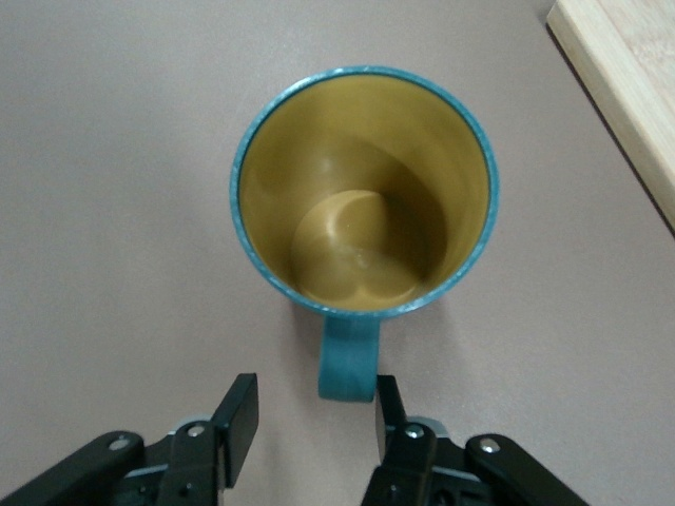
Sorting the cup and the handle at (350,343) by pixel row counted from the top, smallest first, which ends up first in the list: the cup or the handle?
Answer: the cup
If the items were numbered upward starting from the bottom of the picture, which of the cup or the handle gets the larger number?
Answer: the cup
